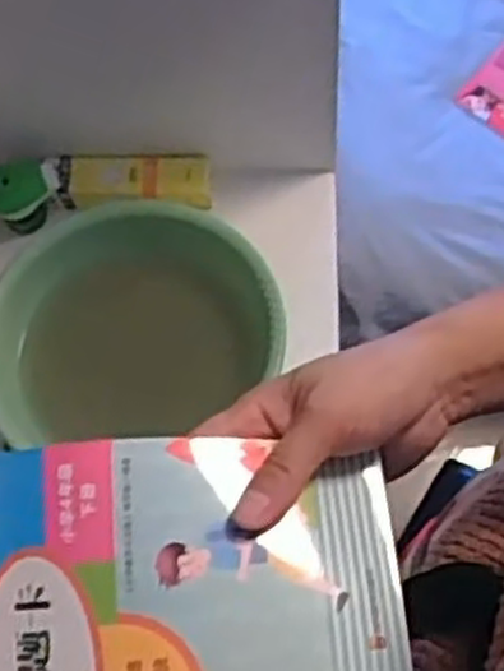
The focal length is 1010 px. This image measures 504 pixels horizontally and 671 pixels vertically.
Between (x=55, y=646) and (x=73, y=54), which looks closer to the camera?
(x=55, y=646)

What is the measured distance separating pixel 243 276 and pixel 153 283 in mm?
91

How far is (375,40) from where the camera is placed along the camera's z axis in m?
1.45

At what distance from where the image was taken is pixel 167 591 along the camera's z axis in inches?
15.45

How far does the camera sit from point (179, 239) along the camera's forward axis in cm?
101.2

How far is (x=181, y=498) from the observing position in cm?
40.4

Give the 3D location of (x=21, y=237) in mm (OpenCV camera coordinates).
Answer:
(-241, -103, 1082)

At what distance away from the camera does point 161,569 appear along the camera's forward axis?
0.40 metres

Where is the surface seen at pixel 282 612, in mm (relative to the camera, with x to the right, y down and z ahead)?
(12, 106, 391)

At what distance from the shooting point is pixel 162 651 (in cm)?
38.7

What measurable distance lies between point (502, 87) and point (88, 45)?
2.438 ft

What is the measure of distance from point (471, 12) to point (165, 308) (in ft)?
2.41

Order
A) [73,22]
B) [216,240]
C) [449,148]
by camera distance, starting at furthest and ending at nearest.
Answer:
[449,148] > [216,240] > [73,22]

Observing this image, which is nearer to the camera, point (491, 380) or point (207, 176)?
point (491, 380)

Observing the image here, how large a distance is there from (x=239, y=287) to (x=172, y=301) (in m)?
0.07

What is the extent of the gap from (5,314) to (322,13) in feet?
1.34

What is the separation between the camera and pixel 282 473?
0.40 meters

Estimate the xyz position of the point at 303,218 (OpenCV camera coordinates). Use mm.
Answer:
(56, -128, 1103)

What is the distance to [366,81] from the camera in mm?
1434

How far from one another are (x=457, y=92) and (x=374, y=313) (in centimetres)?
34.9

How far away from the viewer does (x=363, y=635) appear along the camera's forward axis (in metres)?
0.39

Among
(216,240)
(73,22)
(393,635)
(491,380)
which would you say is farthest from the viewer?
(216,240)

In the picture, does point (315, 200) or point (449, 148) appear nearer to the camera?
point (315, 200)
